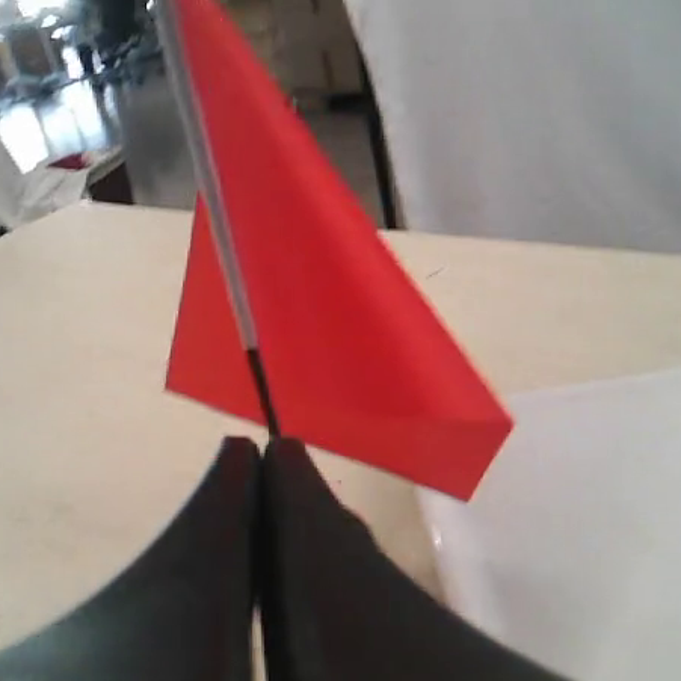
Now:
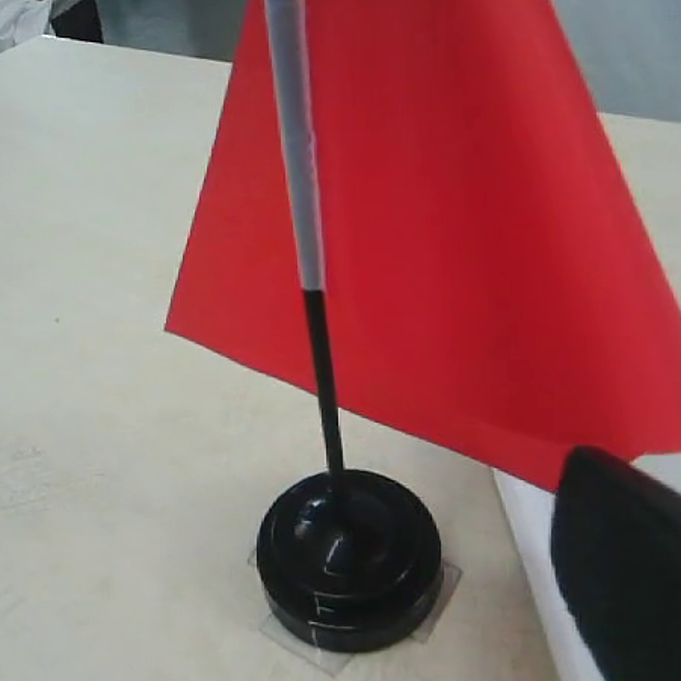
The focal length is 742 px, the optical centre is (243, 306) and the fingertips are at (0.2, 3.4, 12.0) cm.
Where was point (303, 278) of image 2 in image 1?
[244, 342]
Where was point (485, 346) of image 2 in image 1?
[352, 371]
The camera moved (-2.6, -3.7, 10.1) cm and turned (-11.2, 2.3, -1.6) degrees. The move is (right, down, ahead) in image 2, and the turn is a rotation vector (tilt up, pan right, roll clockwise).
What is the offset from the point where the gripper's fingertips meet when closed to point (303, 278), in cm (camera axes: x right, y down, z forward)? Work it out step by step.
In image 1: (244, 342)
Lens distortion: small
Without the rotation = (244, 342) rotated by (11.2, -2.3, 1.6) degrees = (215, 196)
Parallax in x = 215 - 303 = -88 px
Pixels from centre = 215 - 243 = -28 px
Depth = (focal length * move right - pixels from centre * move ahead) / parallax = (742 * (-2.6) - (-28) * 10.1) / (-88) = (-1929.2 - (-282.8)) / (-88) = -1646.4 / (-88) = 18.7 cm
Right of the camera = (x - centre x) * depth / focal length = (303 - 243) * 18.7 / 742 = 1.5 cm
Down from the camera = (y - centre y) * depth / focal length = (278 - 306) * 18.7 / 742 = -0.7 cm
From the fingertips = (right, down, depth) - fingertips = (1.5, -0.7, 18.7) - (0.2, 3.4, 12.0) = (1.3, -4.1, 6.7) cm
If I closed now, would that point be between the fingertips? no
